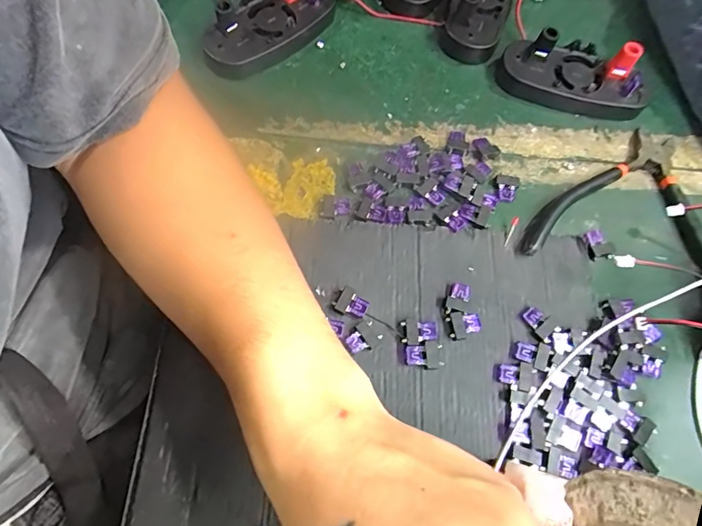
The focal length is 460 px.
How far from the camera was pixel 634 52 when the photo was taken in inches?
13.17

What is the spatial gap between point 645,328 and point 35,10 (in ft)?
1.115

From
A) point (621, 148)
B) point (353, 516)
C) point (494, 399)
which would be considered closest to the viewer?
point (353, 516)

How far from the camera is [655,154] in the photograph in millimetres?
334

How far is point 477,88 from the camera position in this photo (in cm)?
35.2

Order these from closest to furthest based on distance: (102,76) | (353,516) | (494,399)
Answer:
(353,516), (102,76), (494,399)

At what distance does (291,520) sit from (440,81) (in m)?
0.313

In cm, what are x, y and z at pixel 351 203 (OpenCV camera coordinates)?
(0.0, -4.0, 30.7)

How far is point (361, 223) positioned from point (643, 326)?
18.2cm

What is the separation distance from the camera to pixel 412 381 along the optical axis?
266 millimetres

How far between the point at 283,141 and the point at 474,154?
136 millimetres

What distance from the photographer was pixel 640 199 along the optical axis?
32.9 centimetres

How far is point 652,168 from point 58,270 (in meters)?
0.432

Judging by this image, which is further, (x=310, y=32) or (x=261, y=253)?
(x=310, y=32)

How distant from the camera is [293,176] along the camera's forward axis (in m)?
0.314

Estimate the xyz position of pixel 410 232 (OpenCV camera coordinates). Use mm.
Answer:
(39, -20, 301)

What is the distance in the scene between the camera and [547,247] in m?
0.297

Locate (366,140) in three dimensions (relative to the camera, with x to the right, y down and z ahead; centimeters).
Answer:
(1.1, -9.0, 33.4)

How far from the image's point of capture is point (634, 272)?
0.302m

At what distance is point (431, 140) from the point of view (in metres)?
0.333

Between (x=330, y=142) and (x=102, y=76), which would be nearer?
(x=102, y=76)

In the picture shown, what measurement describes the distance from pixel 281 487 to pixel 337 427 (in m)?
0.029

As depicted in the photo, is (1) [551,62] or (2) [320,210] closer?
(2) [320,210]
